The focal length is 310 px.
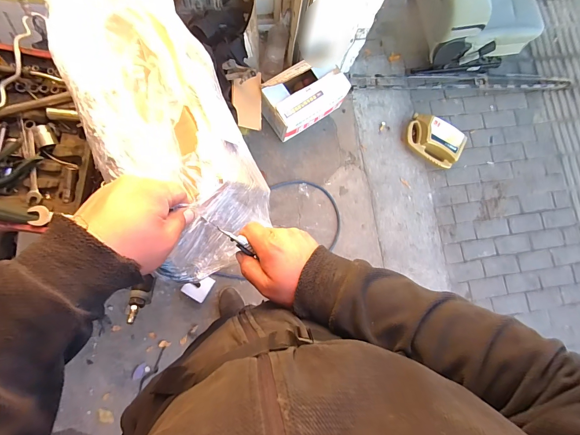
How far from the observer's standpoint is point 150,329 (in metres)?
1.333

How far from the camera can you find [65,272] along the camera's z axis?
0.230m

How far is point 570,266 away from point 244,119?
6.111 feet

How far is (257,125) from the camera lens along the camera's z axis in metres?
1.307

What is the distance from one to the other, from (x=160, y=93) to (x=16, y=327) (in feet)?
0.947

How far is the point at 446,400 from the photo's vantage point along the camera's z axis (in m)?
0.245

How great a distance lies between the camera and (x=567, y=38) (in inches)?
70.37

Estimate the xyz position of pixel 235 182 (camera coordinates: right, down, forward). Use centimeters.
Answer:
(-7.5, -4.8, 41.6)

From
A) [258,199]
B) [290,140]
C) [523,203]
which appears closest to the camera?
[258,199]

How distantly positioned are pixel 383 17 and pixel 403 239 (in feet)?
4.112

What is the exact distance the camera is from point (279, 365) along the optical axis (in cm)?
26.8

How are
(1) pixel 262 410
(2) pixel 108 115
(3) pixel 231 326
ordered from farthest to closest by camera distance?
(3) pixel 231 326 > (2) pixel 108 115 > (1) pixel 262 410

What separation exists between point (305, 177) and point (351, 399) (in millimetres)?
1296

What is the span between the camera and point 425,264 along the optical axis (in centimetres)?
157.6

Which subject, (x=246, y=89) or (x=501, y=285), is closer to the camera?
(x=246, y=89)

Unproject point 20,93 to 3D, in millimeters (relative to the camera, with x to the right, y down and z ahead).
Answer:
(-574, -265, 634)

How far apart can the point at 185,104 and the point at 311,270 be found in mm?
266

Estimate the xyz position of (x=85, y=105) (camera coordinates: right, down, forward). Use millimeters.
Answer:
(-235, -129, 344)

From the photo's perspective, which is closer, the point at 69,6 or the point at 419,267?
the point at 69,6

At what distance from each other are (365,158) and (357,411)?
1.415 metres

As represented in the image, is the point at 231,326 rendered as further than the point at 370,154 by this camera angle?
No

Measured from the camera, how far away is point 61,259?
0.234m

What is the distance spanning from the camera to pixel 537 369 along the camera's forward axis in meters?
0.294
